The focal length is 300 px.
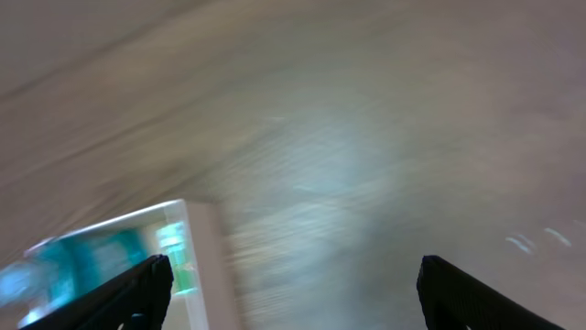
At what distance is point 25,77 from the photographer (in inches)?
21.11

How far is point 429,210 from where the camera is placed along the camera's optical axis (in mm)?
373

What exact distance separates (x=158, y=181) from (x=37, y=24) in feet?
1.359

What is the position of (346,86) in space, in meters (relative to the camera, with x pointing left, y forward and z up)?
(-0.080, 0.424, 0.110)

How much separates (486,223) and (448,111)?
0.487 ft

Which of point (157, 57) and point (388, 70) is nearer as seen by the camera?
point (388, 70)

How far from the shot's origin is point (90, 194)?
46.8 centimetres

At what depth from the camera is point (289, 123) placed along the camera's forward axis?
0.429m

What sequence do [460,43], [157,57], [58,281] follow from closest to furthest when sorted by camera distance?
1. [58,281]
2. [460,43]
3. [157,57]

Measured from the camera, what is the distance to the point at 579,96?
14.39 inches

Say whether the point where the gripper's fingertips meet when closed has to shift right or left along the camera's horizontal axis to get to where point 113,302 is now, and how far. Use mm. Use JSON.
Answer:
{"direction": "left", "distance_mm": 40}

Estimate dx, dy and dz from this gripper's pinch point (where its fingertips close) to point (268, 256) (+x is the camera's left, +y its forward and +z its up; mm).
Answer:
(29, 305, -89)

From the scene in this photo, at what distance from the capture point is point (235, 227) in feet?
1.360

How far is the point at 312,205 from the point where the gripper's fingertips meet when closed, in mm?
309

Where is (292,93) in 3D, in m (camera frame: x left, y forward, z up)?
(-0.003, 0.436, 0.102)

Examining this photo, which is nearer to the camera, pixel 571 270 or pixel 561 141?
pixel 571 270

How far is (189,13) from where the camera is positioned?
49.5 cm

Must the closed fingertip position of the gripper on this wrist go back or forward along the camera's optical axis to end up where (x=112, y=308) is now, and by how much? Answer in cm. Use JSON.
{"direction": "back", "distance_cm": 2.8}

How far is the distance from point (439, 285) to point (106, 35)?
2.058 ft

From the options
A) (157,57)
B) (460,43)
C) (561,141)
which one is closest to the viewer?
(561,141)

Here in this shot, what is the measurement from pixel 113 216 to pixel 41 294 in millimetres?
181

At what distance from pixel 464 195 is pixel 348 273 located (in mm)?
175

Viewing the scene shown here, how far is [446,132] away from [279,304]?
0.313 meters

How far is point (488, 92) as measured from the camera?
38.6 cm

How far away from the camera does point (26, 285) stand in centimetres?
26.3

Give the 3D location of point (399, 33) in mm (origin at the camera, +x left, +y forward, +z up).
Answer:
(-157, 424, 187)

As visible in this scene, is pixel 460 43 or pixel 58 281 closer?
pixel 58 281
